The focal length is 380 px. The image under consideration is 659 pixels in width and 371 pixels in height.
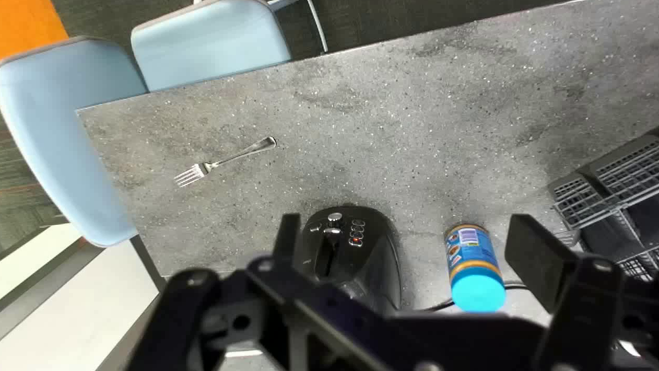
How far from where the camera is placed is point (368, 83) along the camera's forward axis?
55.8cm

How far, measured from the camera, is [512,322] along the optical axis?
94mm

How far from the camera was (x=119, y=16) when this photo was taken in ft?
5.335

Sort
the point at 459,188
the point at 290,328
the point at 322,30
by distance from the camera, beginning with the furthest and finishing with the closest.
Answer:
the point at 322,30 > the point at 459,188 > the point at 290,328

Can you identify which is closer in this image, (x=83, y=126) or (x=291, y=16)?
(x=83, y=126)

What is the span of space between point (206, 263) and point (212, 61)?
1.285 ft

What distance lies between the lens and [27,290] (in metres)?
1.805

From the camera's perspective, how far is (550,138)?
1.826 feet

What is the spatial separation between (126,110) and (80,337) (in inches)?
72.49

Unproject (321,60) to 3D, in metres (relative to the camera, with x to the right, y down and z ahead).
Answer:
(-0.012, -0.181, 0.554)

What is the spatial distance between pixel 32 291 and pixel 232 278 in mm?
2220

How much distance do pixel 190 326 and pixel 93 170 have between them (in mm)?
1045

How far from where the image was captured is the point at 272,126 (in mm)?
612

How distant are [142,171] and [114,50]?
442 millimetres

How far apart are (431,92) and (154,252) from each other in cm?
61.9

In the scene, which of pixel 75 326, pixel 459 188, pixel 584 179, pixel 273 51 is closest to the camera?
pixel 584 179

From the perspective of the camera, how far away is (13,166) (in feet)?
7.534

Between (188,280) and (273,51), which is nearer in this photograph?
(188,280)

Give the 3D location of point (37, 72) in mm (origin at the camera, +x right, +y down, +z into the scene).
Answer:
(-635, -245, 838)

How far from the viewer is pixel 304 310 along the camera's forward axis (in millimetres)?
89

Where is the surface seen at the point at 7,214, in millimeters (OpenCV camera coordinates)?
(-2077, 187, 2485)

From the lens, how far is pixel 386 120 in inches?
22.81

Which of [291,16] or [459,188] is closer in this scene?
[459,188]
